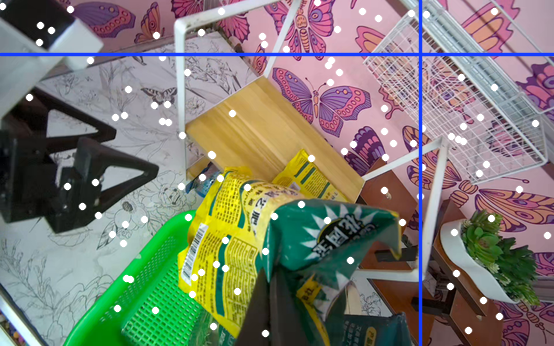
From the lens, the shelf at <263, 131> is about 344 mm away.
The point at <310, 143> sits 377 mm from the camera.
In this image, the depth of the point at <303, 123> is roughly 388 mm.
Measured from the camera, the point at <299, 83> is 633 mm away.
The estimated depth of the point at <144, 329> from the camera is 345 mm.
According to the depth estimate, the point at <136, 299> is 349 mm from the camera.
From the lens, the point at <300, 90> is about 644 mm away.
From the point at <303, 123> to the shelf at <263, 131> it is 92 mm.
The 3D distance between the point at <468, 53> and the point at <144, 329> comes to 735 mm.
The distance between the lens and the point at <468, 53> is 345 mm.
